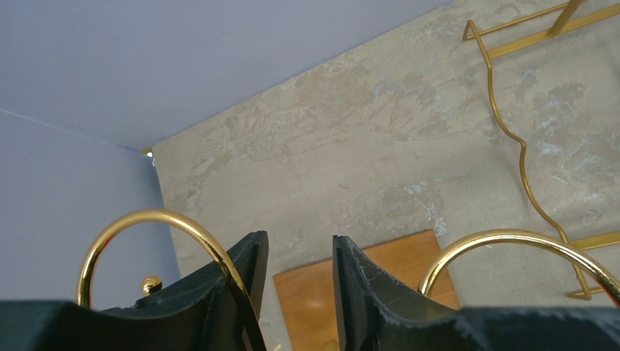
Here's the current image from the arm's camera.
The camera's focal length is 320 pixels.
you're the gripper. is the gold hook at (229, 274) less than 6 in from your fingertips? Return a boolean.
true
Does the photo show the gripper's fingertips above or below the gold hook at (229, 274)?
above
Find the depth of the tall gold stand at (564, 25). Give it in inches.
around 13.1 in
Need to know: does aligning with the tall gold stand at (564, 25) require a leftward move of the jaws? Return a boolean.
false
